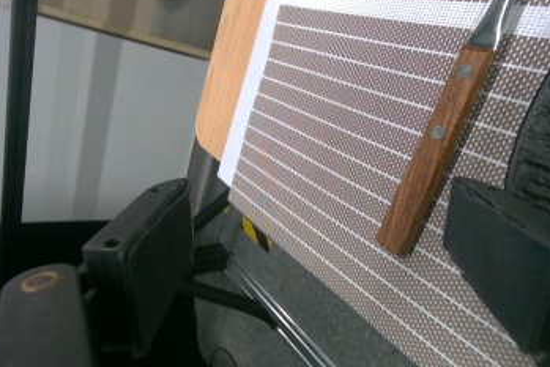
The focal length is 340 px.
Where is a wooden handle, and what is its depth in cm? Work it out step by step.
Position in the image: (405, 216)
Endpoints: (390, 250), (481, 47)
Size in pixels = sqrt((481 - 390)^2 + (250 - 47)^2) = 222 px
Actual size ≈ 9.7 cm
Depth = focal length * actual size / size in pixels = 340 * 9.7 / 222 = 14.9 cm
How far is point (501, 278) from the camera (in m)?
0.075
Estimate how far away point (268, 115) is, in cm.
24.9
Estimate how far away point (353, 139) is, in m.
0.195
